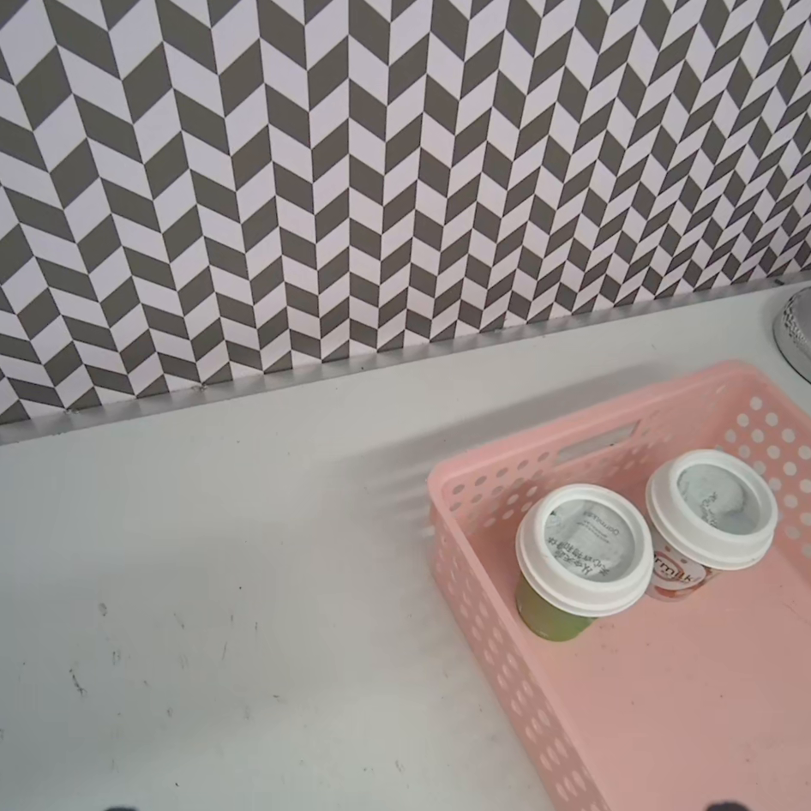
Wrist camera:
1. How wide is the lid at pixel (x=581, y=536), so I know how far to open the claw? Tell me briefly.
Probably around 6.9 centimetres.
2. Camera-to-lid at pixel (x=581, y=536) range? Tell me briefly.
Around 32.1 centimetres.
